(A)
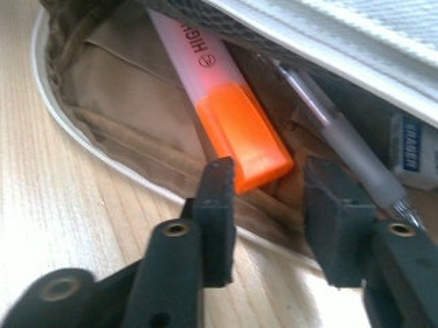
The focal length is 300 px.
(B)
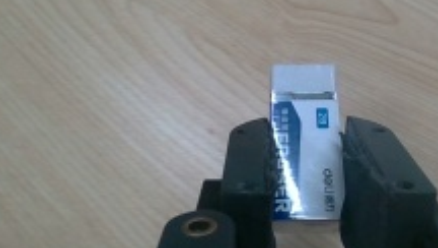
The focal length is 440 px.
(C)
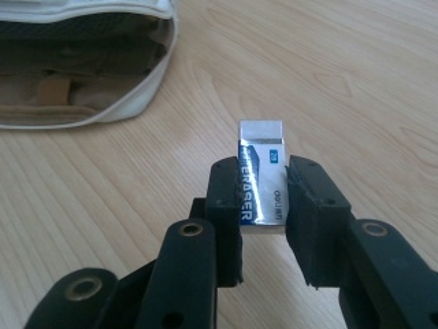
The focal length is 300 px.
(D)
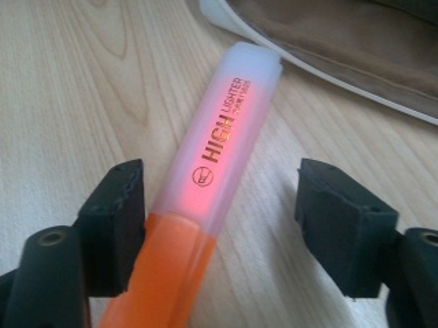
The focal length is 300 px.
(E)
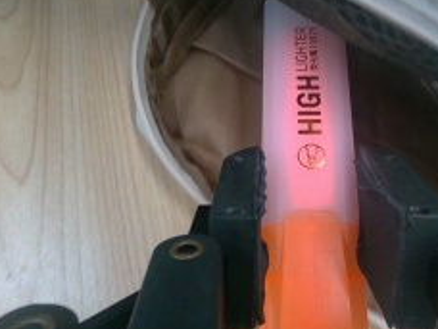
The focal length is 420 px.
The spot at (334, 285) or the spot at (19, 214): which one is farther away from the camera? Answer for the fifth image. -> spot at (19, 214)
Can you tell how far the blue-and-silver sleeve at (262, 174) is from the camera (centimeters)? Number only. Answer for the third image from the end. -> 9.3
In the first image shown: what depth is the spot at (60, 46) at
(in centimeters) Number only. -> 14.3
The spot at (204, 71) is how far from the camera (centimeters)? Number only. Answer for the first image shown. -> 13.0
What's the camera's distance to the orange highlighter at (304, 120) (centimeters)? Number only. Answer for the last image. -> 9.0
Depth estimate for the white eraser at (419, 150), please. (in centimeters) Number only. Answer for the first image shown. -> 11.0
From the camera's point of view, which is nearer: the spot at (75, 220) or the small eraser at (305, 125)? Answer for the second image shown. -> small eraser at (305, 125)
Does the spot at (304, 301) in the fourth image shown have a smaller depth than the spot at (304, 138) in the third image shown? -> yes
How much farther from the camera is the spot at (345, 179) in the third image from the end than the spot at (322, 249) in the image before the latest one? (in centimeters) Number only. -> 8.2
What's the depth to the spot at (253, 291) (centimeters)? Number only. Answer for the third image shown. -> 14.3
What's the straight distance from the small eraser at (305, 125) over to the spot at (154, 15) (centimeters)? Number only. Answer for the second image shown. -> 11.4
